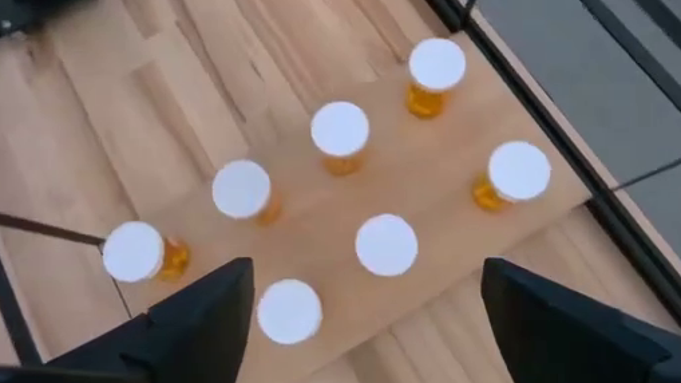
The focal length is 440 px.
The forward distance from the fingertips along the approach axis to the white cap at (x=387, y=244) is 19 cm.
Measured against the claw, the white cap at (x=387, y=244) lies right.
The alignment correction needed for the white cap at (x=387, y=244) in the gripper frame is 3 cm to the right and 9 cm down.
